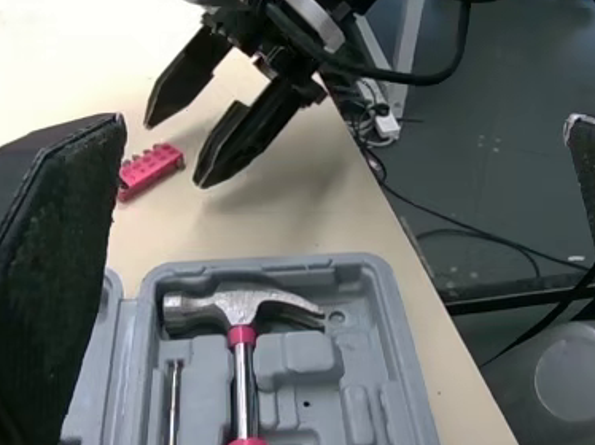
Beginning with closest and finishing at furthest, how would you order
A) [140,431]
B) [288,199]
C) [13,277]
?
[13,277], [140,431], [288,199]

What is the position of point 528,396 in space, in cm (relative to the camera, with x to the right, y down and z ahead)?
(16.7, 12.6, 45.2)

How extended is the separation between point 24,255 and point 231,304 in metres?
0.234

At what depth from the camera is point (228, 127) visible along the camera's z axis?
348mm

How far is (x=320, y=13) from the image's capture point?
31.8 centimetres

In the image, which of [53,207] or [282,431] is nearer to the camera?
[53,207]

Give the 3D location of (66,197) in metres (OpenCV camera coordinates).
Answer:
(-0.028, -0.003, 0.076)

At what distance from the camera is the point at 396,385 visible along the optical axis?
276 millimetres

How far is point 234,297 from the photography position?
298mm

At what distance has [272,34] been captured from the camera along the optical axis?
32.1 cm

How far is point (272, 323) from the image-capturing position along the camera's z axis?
0.303 meters

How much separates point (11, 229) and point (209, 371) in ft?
0.734

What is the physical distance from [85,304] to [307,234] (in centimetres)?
29.0

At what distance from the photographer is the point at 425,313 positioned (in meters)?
0.323

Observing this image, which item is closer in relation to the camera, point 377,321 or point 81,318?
point 81,318

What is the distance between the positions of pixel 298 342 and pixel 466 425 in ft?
0.267

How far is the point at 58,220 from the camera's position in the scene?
0.073m

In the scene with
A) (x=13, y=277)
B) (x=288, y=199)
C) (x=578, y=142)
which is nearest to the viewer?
(x=13, y=277)

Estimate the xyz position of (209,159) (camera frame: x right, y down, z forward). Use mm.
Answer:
(-49, -35, 350)

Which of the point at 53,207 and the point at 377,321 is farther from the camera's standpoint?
the point at 377,321

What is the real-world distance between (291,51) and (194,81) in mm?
87

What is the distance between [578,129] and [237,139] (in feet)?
0.852

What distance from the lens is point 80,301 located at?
8.0 centimetres
